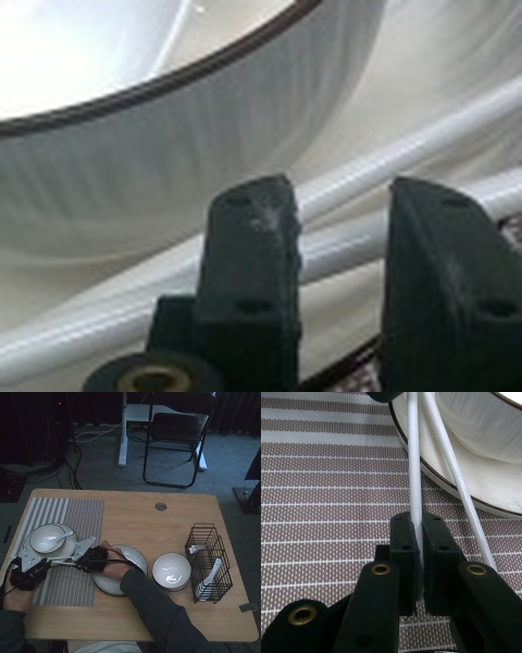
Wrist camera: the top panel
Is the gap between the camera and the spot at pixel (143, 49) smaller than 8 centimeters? No.
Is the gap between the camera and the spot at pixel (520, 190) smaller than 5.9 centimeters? No.
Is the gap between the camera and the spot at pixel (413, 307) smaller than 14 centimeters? Yes.
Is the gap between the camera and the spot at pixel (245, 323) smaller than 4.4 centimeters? No.
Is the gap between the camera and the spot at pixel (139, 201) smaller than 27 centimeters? Yes.
